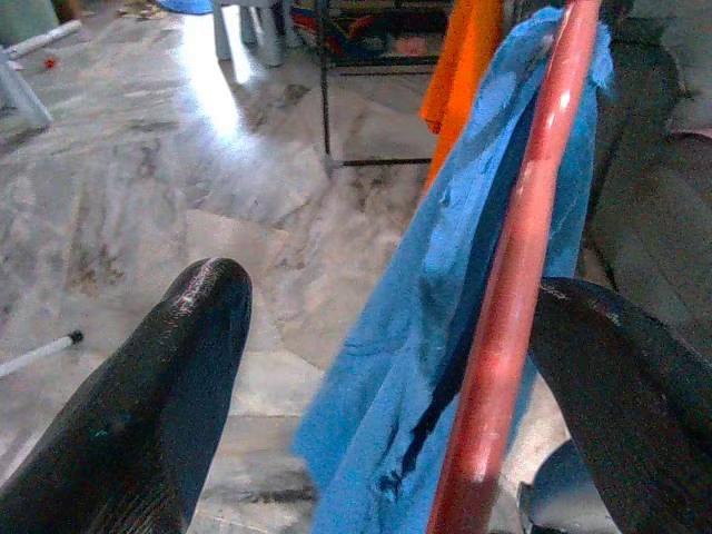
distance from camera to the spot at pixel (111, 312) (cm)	103.5
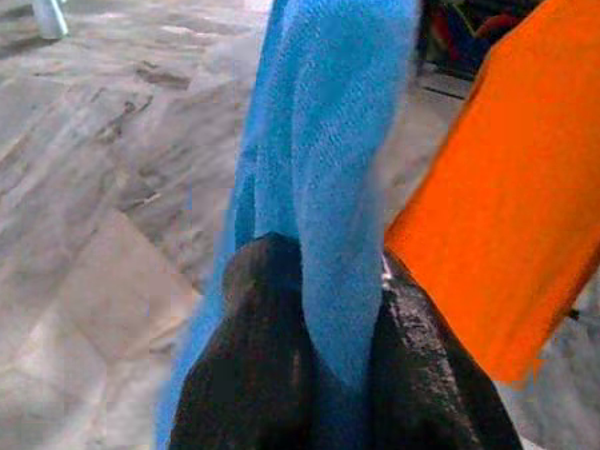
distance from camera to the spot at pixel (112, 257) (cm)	104.9
